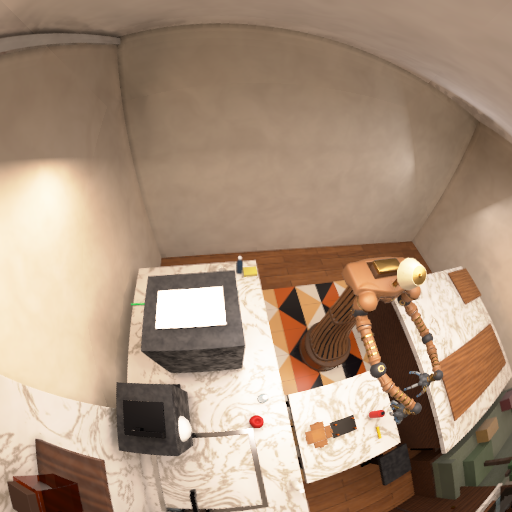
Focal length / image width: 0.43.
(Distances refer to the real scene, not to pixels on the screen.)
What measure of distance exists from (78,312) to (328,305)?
2.944 metres

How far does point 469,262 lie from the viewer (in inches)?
105.27

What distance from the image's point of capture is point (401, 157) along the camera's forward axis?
249.9 cm

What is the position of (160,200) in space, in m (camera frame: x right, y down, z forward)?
(-1.197, -0.696, 2.529)

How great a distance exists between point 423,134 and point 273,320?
345.6 centimetres

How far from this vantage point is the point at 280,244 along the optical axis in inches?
140.14

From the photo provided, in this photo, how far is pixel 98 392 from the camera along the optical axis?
3.307 feet

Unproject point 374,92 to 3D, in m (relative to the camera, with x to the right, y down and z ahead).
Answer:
(1.355, -1.870, 1.773)

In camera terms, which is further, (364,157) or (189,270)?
(364,157)

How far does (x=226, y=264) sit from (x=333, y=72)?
7.582ft

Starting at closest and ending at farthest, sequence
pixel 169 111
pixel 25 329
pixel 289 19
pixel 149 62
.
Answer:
pixel 25 329, pixel 289 19, pixel 149 62, pixel 169 111

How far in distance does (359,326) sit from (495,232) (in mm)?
3465

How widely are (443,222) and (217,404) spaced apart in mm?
4775

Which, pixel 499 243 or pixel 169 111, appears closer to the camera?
pixel 169 111

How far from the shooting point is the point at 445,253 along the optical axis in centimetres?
325.5

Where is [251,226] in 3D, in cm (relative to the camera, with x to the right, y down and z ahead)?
(-6.5, -42.4, 315.2)

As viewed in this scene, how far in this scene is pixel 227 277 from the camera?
1.309 meters

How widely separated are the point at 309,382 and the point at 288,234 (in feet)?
7.107

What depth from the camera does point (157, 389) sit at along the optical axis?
97.6 centimetres

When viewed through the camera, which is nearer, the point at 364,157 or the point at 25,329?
the point at 25,329

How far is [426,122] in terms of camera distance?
6.674 ft

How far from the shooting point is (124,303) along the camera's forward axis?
5.781 feet

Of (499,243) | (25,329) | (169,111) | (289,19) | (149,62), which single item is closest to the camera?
(25,329)
